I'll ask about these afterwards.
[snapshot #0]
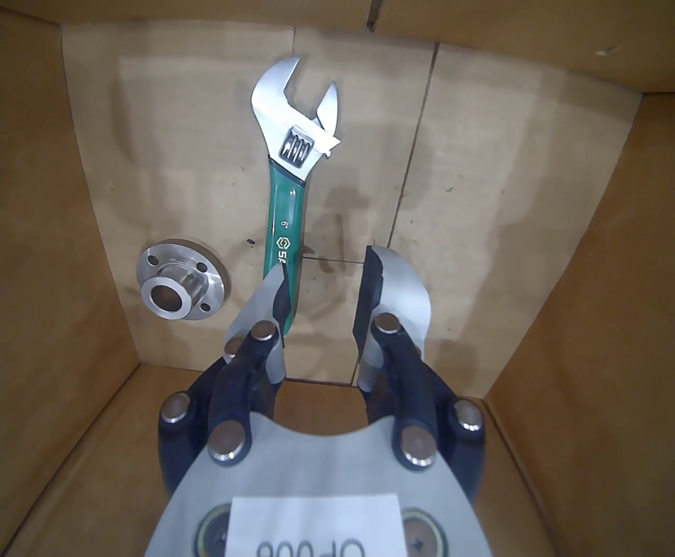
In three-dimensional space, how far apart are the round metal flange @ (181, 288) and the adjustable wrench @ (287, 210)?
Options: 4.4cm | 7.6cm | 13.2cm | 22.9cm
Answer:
7.6cm
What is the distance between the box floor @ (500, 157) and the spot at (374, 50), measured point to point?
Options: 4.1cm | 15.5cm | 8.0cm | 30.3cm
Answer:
8.0cm
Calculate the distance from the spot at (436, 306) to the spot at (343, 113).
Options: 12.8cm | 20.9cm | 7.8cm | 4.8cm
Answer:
12.8cm
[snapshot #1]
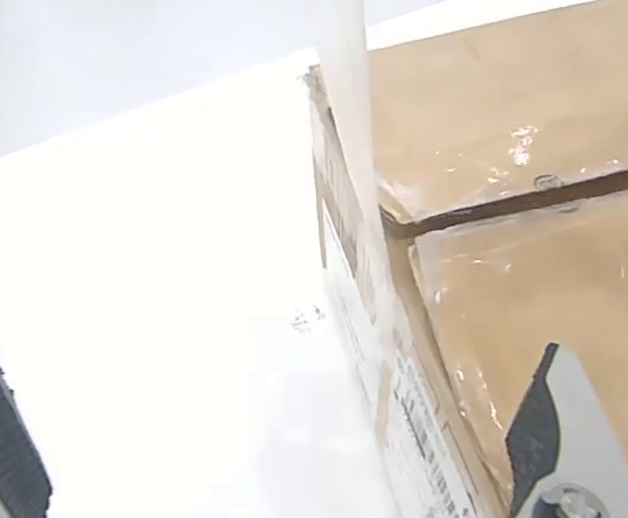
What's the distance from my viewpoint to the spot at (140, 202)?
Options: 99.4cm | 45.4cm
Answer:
45.4cm
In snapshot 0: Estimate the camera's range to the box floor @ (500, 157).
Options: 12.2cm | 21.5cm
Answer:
12.2cm
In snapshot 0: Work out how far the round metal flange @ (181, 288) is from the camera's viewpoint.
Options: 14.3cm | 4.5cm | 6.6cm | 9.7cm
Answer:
14.3cm
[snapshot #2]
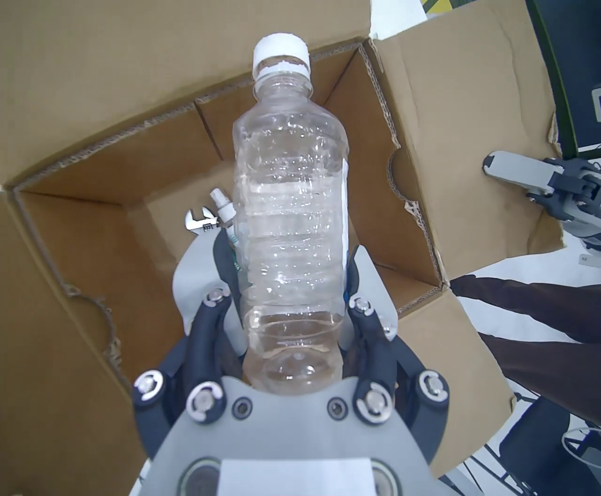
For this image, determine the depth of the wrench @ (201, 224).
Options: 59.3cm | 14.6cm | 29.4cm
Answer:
29.4cm
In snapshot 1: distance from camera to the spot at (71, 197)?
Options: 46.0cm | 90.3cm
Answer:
46.0cm
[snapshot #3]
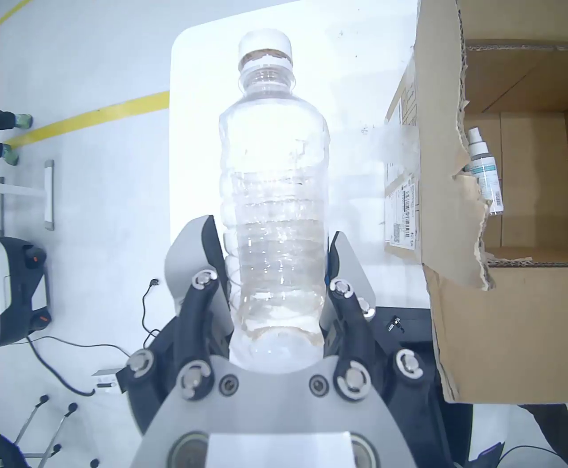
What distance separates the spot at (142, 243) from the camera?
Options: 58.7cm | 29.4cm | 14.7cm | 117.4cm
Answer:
117.4cm
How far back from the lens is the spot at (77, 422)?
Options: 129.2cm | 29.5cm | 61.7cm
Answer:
129.2cm
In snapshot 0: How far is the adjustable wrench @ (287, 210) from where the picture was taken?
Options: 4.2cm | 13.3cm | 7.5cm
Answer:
13.3cm
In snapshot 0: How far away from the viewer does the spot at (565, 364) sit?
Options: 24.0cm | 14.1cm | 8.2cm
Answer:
14.1cm
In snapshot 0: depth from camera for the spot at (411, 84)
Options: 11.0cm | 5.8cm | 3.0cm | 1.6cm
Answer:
11.0cm
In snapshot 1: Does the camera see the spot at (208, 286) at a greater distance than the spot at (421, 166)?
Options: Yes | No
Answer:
Yes
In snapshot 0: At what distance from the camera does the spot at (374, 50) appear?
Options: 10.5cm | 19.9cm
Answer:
10.5cm
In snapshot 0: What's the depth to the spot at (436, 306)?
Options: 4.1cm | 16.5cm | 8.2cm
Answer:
16.5cm
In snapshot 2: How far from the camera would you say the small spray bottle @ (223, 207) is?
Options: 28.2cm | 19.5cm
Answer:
28.2cm
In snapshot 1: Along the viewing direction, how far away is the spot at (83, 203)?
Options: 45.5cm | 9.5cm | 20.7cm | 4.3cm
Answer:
45.5cm
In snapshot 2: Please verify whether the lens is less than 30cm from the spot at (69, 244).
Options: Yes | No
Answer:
Yes
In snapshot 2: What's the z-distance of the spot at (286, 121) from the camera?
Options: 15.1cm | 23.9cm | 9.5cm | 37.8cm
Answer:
9.5cm
